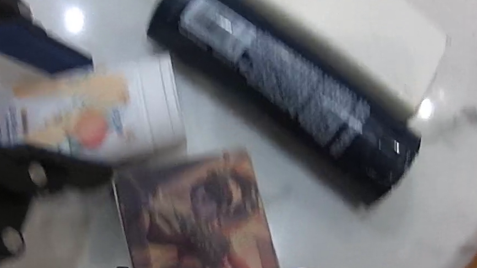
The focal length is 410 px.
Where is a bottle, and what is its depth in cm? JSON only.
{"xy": [212, 30], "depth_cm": 17.2}
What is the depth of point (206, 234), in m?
0.143
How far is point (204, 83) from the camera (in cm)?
20.2
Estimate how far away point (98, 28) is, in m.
0.203
